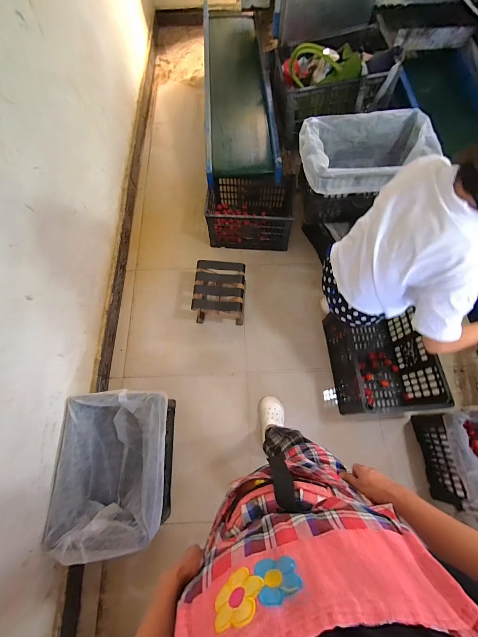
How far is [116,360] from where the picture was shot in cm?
128.3

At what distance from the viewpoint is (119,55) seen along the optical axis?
1.456 meters

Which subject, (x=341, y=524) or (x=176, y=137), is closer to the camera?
(x=341, y=524)

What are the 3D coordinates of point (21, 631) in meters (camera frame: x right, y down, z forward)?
(-0.574, 0.827, 0.726)

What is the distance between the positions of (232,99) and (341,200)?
1.142 metres

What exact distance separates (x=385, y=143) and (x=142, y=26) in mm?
1708

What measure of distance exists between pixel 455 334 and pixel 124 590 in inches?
51.89

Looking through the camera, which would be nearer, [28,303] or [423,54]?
[28,303]

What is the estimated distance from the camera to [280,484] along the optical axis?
0.401 m

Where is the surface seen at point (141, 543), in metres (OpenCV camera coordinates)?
(-0.290, 0.674, 0.820)

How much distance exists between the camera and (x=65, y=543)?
2.675ft

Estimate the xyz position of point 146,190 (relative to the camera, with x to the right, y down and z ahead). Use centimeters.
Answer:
(-53.9, -74.6, 159.7)

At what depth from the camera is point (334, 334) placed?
4.152 ft

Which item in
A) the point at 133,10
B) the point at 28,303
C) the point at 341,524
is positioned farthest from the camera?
the point at 133,10

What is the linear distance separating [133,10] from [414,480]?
278.2 centimetres

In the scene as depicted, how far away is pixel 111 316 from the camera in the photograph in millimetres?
1304

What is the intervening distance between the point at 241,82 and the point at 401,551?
214.1 centimetres

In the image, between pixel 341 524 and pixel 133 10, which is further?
pixel 133 10

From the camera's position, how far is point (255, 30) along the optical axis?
1.475 metres

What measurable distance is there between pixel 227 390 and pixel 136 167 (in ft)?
4.578

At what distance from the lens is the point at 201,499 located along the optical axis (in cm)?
113.3

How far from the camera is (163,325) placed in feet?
4.354

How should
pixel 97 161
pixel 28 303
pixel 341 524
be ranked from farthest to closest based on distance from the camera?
pixel 97 161
pixel 28 303
pixel 341 524
